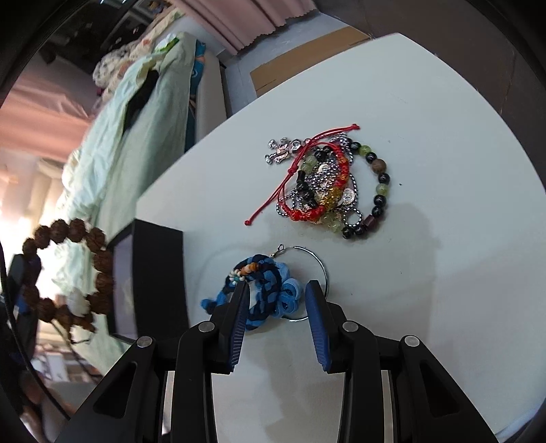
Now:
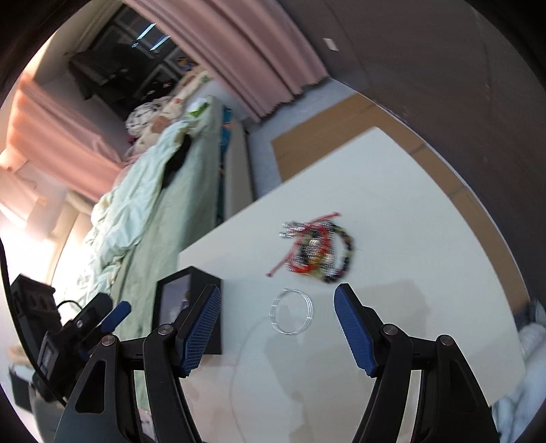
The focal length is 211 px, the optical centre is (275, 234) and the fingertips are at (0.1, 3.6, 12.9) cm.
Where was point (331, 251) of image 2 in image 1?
[351, 183]
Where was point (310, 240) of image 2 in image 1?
[316, 164]
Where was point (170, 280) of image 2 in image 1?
[119, 239]
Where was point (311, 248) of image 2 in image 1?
[318, 177]
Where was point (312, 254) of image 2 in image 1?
[320, 188]
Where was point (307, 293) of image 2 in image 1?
[316, 252]
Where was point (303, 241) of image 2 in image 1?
[303, 167]
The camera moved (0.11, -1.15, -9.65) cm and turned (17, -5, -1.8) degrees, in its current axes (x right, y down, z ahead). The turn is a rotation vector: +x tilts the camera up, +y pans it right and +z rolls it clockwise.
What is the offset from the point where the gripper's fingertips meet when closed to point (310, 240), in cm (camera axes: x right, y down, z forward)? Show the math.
Same point in image 1: (316, 164)
Lens distortion: small
Without the rotation = (316, 164) rotated by (-17, 5, 1.8) degrees = (334, 230)
Disparity in x = 334 - 310 = 24 px
Pixels from centre = 334 - 275 = 59 px
Depth = (focal length · move right - pixels from centre · move ahead) / disparity = (211 · 0.11 - 59 · (-9.65)) / 24 = (23.21 - (-569.35)) / 24 = 592.56 / 24 = 24.7 cm
Right of the camera = (x - centre x) · depth / focal length = (310 - 275) · 24.7 / 211 = 4.1 cm
Down from the camera = (y - centre y) · depth / focal length = (240 - 234) · 24.7 / 211 = 0.7 cm
From the fingertips = (right, down, depth) - fingertips = (4.1, 0.7, 24.7) - (0.1, 3.6, 12.9) = (4.0, -2.9, 11.8) cm
Is that point where the fingertips would close? no
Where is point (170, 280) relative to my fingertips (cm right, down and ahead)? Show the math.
Same point in image 1: (119, 239)
Lens distortion: too large to triangulate
Depth ≈ 30.1 cm
Right of the camera ≈ -16.9 cm
Down from the camera ≈ 7.4 cm
From the fingertips = (right, down, depth) - fingertips = (-16.9, 7.4, 30.1) - (0.1, 3.6, 12.9) = (-17.0, 3.8, 17.2) cm
Is that point where the fingertips would close? no
